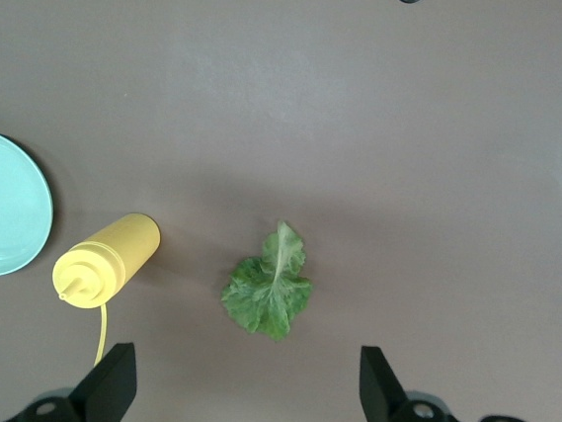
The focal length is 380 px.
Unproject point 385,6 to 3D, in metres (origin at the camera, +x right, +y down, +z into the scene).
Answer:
(0.128, -0.251, 0.469)

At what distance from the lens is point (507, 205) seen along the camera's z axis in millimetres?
520

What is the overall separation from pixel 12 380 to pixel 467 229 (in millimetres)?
710

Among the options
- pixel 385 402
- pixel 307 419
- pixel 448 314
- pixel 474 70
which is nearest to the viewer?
pixel 385 402

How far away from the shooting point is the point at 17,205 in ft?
1.681

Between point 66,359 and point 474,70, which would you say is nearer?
point 474,70

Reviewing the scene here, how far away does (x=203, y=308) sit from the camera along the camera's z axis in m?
0.550

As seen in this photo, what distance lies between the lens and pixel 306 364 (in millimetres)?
569

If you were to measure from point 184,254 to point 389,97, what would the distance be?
0.346m

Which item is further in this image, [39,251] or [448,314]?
[448,314]

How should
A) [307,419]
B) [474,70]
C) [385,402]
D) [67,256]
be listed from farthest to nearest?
[307,419]
[474,70]
[67,256]
[385,402]

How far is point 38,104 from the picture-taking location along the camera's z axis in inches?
19.32

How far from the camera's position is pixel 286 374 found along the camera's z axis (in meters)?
0.573

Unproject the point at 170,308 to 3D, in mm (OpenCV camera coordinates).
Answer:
(-160, 142, 550)

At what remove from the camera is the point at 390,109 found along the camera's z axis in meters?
0.494

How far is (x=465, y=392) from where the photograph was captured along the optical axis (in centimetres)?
57.9

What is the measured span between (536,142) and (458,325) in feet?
0.898

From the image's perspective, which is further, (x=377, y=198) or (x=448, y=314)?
(x=448, y=314)

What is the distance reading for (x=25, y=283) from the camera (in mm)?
541

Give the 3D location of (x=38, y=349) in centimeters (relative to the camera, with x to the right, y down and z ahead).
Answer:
(-36.5, 20.8, 56.2)

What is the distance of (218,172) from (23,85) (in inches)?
10.78

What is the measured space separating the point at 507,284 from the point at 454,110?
0.259m

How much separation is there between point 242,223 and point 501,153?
0.357 metres
